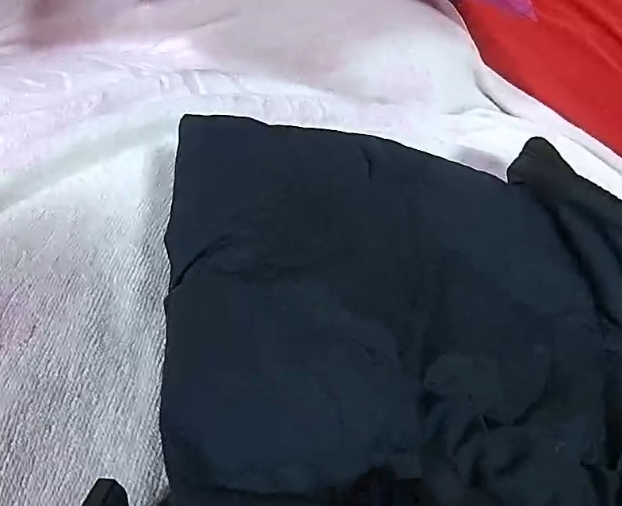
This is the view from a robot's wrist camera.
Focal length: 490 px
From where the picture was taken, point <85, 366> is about 145 millimetres away.
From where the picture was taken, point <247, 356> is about 129 millimetres away.
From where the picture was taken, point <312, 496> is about 109 millimetres away.
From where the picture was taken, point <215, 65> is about 354 millimetres away.
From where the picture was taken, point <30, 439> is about 122 millimetres away.
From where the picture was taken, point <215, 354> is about 128 millimetres away.
